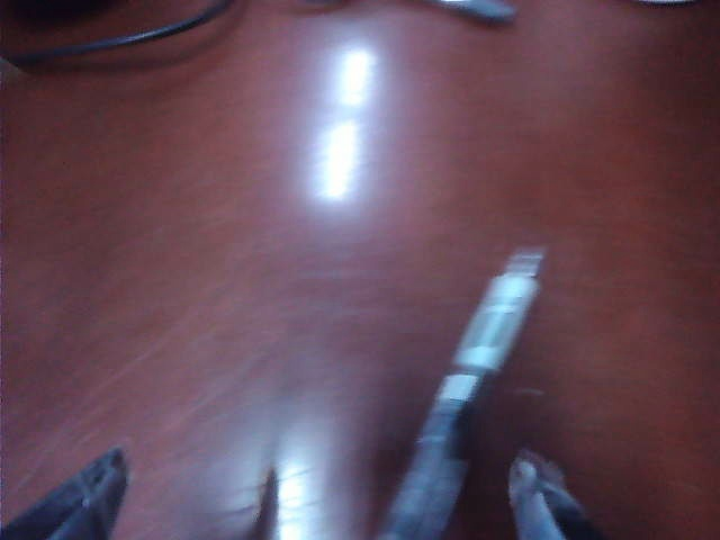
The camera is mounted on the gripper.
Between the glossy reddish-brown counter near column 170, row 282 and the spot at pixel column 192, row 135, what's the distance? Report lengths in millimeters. about 75 mm
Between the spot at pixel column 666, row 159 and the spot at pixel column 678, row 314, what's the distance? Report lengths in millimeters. about 73 mm
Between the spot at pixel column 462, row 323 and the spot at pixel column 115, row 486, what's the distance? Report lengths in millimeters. about 143 mm
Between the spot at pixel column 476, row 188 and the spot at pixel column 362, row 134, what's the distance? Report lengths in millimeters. about 59 mm
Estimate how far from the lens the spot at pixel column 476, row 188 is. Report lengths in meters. about 0.226 m
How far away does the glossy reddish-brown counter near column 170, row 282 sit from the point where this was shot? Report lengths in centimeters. about 21.4 cm
